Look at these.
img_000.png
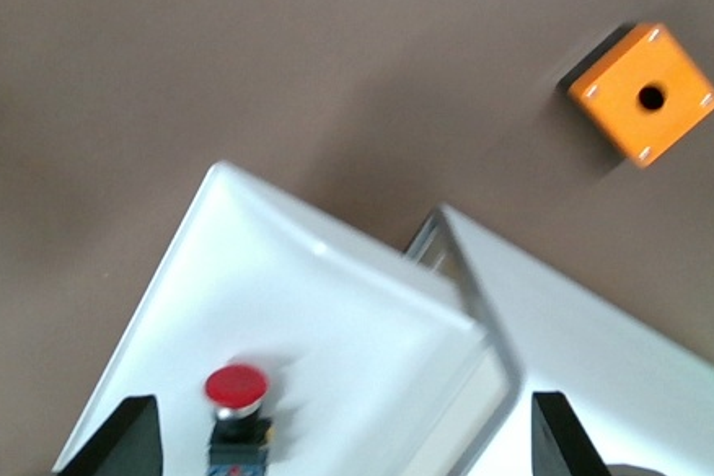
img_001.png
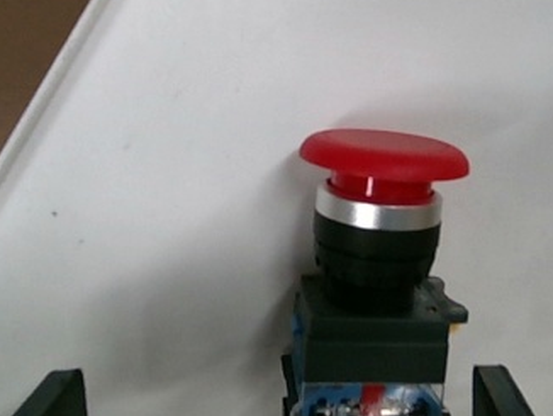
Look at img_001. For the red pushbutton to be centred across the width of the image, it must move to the left.
